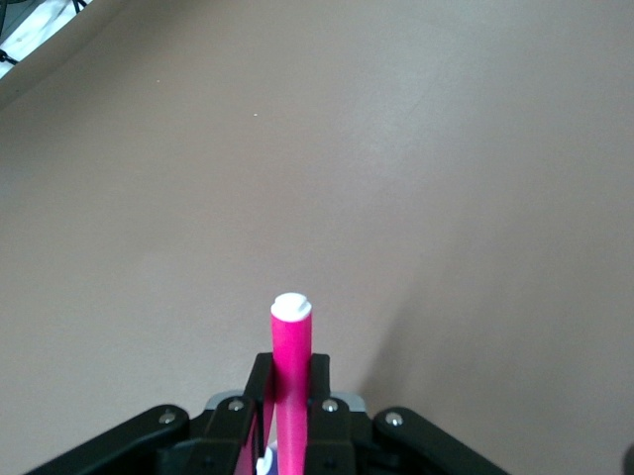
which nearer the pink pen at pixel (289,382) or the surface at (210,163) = The pink pen at pixel (289,382)
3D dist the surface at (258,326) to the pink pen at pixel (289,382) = 20 centimeters
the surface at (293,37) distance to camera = 47 centimeters
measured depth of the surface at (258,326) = 34 centimeters
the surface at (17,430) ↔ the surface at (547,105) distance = 59 centimeters
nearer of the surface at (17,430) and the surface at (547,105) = The surface at (17,430)
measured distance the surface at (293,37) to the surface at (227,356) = 38 centimeters
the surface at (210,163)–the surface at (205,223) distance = 7 centimeters
